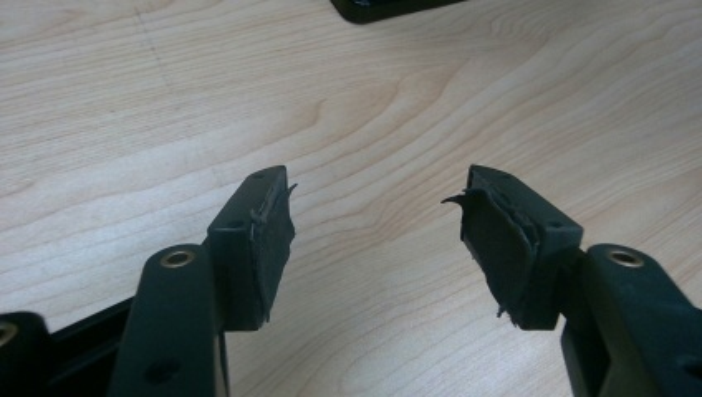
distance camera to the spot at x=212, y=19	0.206 metres
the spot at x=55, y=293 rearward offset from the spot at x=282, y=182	0.032 metres
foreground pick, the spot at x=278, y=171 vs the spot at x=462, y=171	the spot at x=278, y=171
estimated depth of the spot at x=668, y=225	0.214 metres
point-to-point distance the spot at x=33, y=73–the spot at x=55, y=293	0.110 metres
